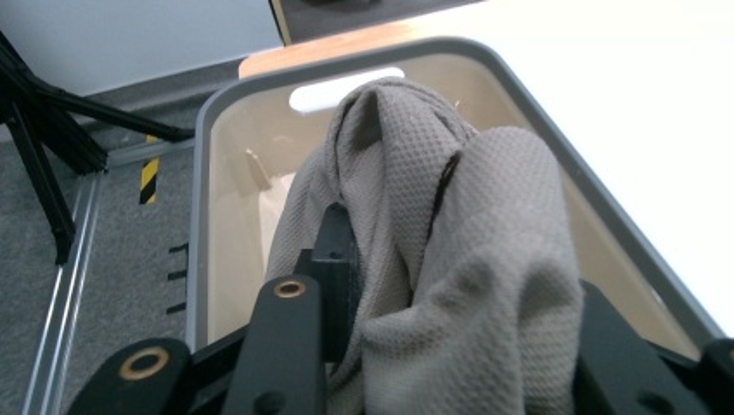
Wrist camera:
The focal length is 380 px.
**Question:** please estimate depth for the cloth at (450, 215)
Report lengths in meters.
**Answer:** 0.070 m.

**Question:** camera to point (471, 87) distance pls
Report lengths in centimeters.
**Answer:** 26.6 cm.

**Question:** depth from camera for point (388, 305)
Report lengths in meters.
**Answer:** 0.086 m.

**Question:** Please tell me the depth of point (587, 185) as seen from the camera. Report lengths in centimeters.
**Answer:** 18.0 cm.

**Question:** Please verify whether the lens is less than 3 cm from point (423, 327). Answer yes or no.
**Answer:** No.

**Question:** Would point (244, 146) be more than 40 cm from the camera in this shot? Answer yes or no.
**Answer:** No.

